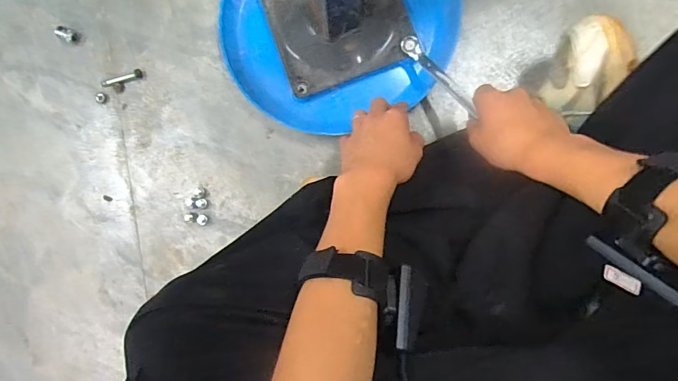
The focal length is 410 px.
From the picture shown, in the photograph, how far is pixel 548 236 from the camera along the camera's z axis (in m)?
0.387

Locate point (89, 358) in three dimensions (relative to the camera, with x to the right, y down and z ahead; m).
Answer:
(-0.353, 0.238, 0.540)

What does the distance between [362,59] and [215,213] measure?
27.4 cm

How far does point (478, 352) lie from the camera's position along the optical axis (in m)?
0.358

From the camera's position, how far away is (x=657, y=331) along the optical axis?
34.0cm

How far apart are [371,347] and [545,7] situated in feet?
1.559

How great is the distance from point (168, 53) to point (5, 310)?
17.29 inches

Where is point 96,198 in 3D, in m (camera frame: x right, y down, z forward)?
(-0.343, 0.012, 0.550)

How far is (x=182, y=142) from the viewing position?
55.0cm

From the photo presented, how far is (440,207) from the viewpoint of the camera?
410 millimetres

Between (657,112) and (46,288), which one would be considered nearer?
(657,112)

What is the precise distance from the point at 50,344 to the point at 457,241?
1.830 ft

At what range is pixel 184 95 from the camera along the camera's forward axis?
55.8 centimetres

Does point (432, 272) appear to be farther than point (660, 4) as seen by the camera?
No

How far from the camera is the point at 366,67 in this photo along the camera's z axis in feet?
1.704

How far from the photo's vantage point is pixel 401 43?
520 millimetres

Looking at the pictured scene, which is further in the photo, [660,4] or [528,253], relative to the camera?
[660,4]

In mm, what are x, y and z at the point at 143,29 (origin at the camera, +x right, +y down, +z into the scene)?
(-274, -225, 560)

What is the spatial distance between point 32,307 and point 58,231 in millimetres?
114

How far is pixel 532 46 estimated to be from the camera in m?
0.537

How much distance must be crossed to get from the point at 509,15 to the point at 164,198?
50.2cm
